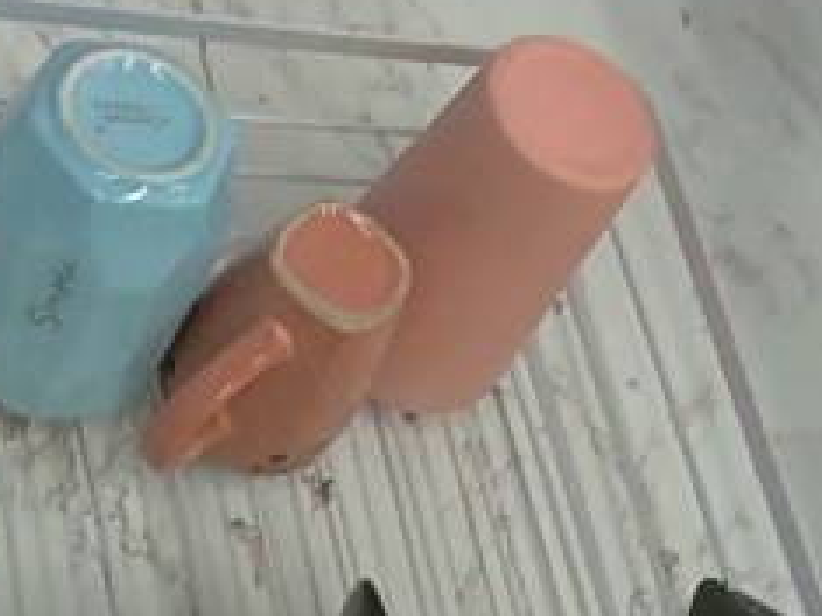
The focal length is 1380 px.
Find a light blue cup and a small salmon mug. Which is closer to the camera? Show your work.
Light blue cup: at (89, 208), depth ≈ 37.7 cm
Small salmon mug: at (274, 358), depth ≈ 42.0 cm
Depths: 37.7 < 42.0
Closer: light blue cup
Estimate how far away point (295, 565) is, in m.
0.50
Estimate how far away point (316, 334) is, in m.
0.41
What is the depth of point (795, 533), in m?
0.60
